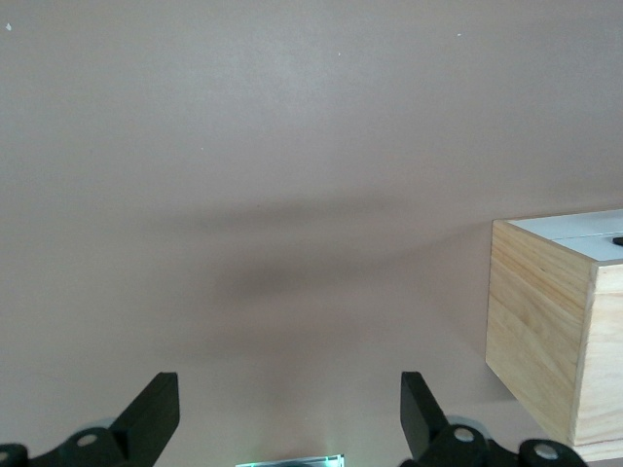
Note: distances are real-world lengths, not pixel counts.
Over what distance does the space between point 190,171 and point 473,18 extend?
432 millimetres

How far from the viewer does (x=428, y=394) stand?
131 mm

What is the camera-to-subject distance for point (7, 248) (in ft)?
1.74

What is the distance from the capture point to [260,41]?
481 mm

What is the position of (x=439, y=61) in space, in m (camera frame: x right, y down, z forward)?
(0.169, -0.238, 0.507)

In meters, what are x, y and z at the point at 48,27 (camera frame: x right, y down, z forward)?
(-0.325, -0.256, 0.457)

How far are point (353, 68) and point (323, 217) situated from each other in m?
0.21

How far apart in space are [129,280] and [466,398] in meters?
0.60

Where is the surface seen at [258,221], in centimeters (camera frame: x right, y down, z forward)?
(-8.2, -2.4, 54.9)

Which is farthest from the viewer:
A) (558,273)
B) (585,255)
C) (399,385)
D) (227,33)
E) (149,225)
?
(399,385)

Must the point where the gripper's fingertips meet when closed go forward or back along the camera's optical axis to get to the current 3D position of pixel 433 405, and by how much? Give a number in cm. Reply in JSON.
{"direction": "back", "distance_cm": 4.3}

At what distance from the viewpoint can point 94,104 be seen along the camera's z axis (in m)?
0.49

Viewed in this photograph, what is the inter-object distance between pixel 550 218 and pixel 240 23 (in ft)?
1.72

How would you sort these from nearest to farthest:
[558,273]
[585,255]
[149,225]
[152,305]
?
[585,255] < [558,273] < [149,225] < [152,305]

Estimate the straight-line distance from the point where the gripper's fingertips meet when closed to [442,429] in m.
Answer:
0.07

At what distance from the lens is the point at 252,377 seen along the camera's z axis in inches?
24.61

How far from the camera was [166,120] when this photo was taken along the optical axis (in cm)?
49.9

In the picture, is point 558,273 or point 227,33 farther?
point 227,33

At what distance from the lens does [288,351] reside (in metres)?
0.62

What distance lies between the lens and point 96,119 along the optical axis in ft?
1.61

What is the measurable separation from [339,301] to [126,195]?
349mm

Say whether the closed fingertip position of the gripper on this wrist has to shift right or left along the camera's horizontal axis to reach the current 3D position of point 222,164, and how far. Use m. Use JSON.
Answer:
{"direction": "left", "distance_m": 0.117}

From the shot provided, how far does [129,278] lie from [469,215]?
0.52 m

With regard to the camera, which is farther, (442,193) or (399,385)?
(399,385)

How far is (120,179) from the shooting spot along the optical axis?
51.7cm

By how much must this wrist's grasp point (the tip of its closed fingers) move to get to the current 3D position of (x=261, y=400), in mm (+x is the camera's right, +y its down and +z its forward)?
(-80, 215, 476)
